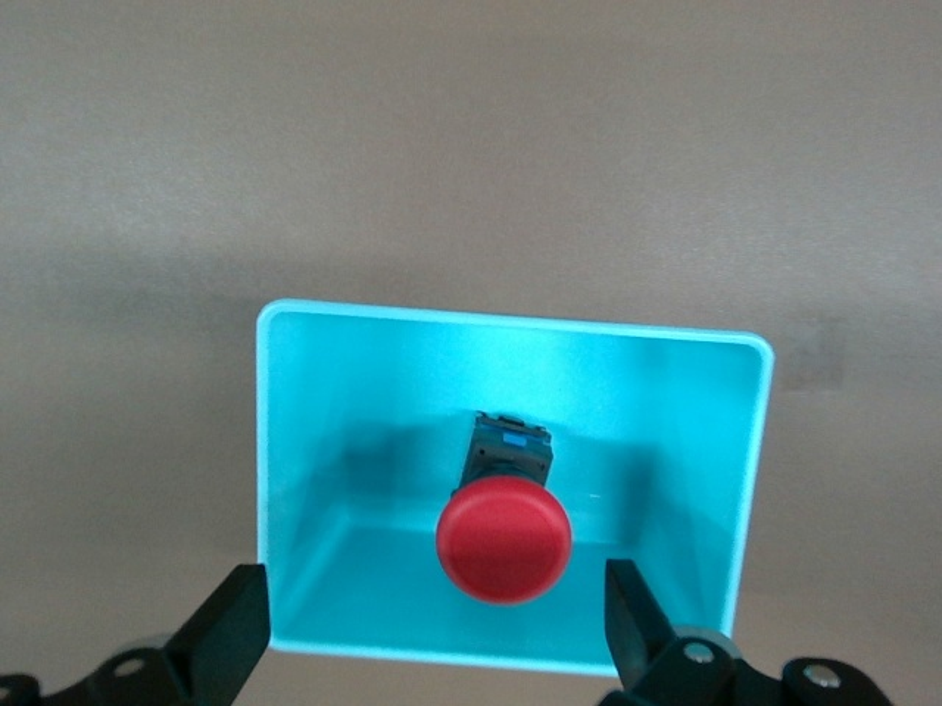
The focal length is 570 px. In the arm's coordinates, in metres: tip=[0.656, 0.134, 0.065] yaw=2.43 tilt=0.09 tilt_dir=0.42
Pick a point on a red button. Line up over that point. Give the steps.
Red button: at (505, 536)
Where the gripper would land: (439, 574)
Offset right in the picture ~ 0.019 m
Offset up in the picture ~ 0.014 m
Picture right, in the arm's axes = (cos(yaw), sin(yaw)) = (cos(2.43), sin(2.43)) = (-0.757, 0.653)
Picture up, in the arm's axes = (-sin(yaw), cos(yaw)) = (-0.653, -0.757)
Move = offset right * picture right + offset up * picture up = 0.019 * (-0.757, 0.653) + 0.014 * (-0.653, -0.757) = (-0.024, 0.002) m
Goal = tip + move = (0.656, 0.134) + (-0.024, 0.002) = (0.632, 0.136) m
Length of the move = sqrt((-0.024)**2 + 0.002**2) = 0.024 m
Lined up to begin with (within 0.02 m)? 0.024 >= 0.02, so no
